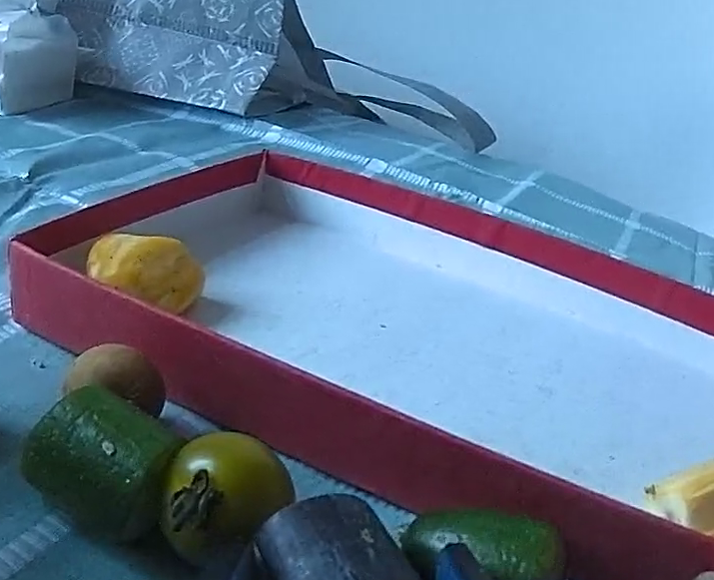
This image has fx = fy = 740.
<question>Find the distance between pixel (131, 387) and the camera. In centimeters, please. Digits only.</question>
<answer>20.6</answer>
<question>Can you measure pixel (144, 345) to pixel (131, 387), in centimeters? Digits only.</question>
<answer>2.7</answer>
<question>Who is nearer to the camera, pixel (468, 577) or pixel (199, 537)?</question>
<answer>pixel (468, 577)</answer>
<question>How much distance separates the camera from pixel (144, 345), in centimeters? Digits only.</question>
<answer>23.1</answer>
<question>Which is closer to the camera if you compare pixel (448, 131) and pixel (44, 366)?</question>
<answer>pixel (44, 366)</answer>
